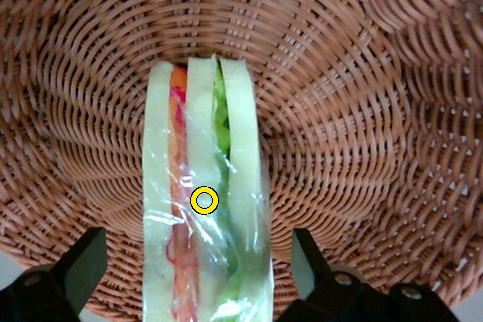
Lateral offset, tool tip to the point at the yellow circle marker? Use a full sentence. The lateral shift required before the jaws line up with the point at the yellow circle marker is 0.4 centimetres right.
